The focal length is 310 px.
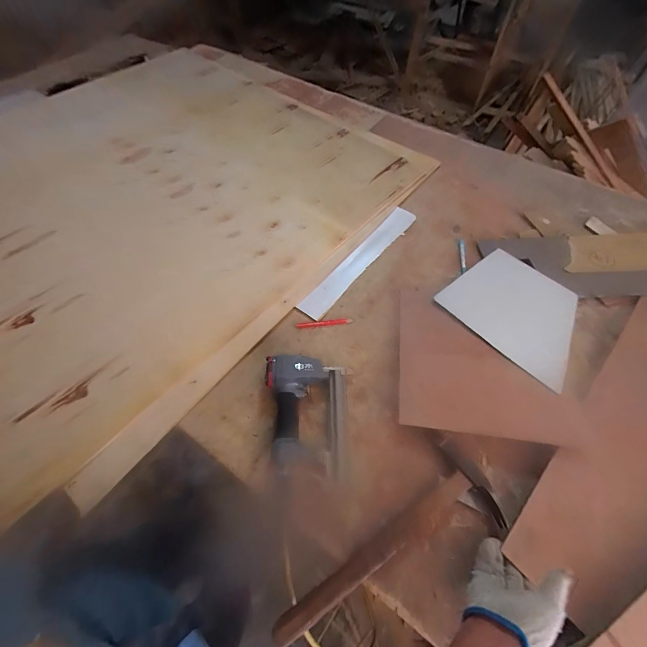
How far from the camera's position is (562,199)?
34.20 inches

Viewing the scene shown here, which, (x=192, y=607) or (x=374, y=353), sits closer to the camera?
(x=192, y=607)

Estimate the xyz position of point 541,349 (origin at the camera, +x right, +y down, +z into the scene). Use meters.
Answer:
(0.432, 0.051, 0.617)

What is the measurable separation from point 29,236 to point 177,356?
596 millimetres

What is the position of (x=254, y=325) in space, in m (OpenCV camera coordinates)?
(-0.148, 0.005, 0.672)

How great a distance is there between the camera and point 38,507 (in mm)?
508

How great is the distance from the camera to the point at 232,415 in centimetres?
58.8

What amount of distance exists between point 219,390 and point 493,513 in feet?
1.648

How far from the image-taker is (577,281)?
73.7 centimetres

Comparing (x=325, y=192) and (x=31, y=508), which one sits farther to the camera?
(x=325, y=192)

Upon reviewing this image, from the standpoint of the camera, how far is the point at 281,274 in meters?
0.747

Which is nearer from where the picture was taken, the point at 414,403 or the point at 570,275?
the point at 414,403

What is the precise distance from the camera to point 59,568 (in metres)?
0.471

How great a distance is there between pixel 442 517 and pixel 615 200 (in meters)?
1.005

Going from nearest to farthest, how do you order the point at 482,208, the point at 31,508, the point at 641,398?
the point at 31,508 < the point at 641,398 < the point at 482,208

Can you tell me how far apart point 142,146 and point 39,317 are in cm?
70.6

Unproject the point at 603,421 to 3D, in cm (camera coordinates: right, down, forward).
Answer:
(50.1, 17.5, 55.8)

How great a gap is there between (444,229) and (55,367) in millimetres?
955

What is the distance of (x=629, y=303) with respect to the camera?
70.9cm

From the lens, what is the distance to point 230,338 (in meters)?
0.665

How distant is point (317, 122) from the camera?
1.054m

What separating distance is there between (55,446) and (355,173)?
0.961 m

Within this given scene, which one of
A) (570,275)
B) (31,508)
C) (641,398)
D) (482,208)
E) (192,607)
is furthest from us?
(482,208)
